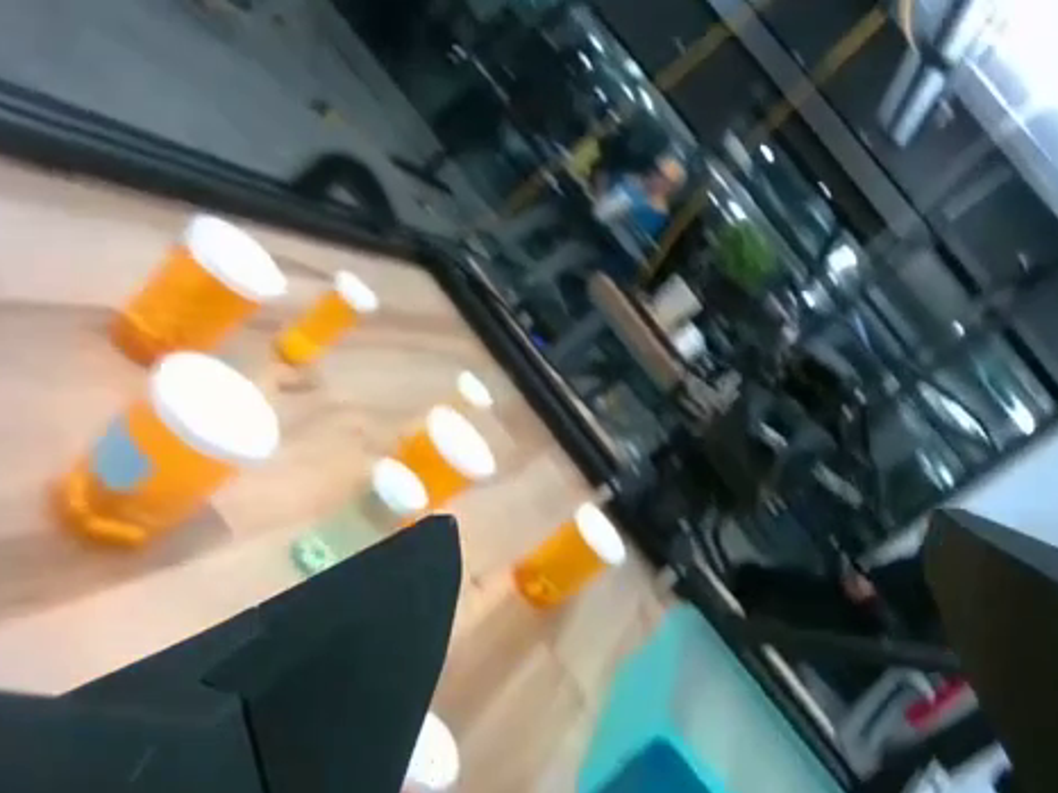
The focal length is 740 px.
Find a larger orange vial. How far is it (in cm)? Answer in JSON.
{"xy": [219, 276], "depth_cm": 31.7}
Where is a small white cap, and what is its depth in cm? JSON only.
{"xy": [462, 444], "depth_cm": 39.4}
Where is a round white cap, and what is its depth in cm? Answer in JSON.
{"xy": [214, 410], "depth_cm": 24.5}
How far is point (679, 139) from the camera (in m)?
3.98
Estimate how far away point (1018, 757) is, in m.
0.09
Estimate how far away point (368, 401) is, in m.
0.48
